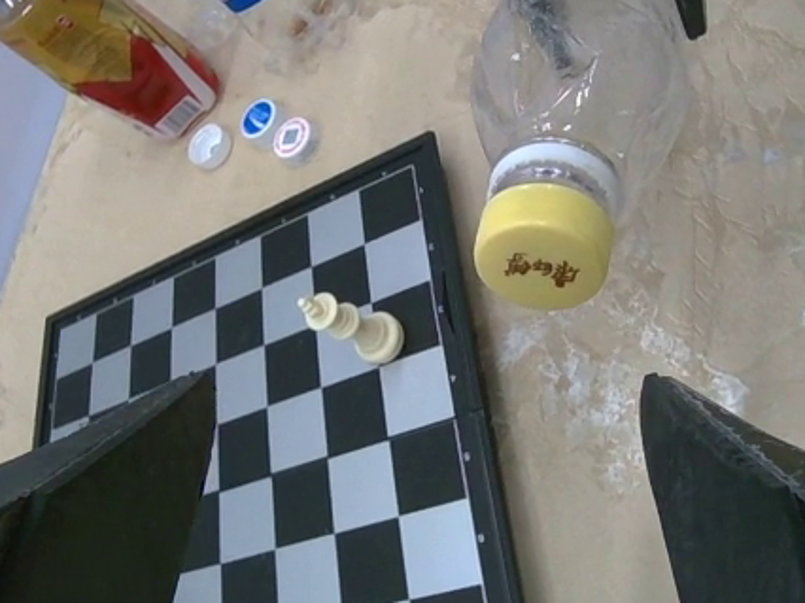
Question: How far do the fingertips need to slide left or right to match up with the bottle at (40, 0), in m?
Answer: About 0.240 meters to the left, I think.

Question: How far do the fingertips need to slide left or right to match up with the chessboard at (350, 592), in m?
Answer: About 0.043 meters to the left, I think.

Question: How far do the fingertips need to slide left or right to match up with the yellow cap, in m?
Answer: About 0.025 meters to the right, I think.

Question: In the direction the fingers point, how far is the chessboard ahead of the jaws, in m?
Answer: Roughly 0.033 meters.

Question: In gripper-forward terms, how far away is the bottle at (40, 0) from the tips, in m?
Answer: 0.329 meters more.

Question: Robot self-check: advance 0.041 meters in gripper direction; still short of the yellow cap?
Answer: no

